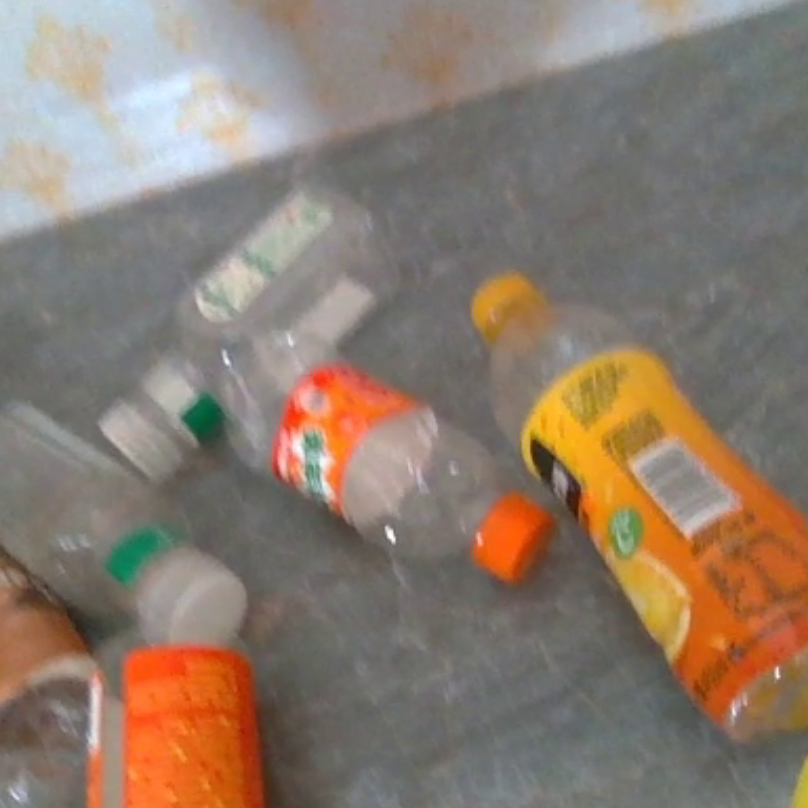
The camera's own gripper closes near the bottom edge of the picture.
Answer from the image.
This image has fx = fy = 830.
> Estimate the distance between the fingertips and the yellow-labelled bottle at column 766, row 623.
16.7 cm
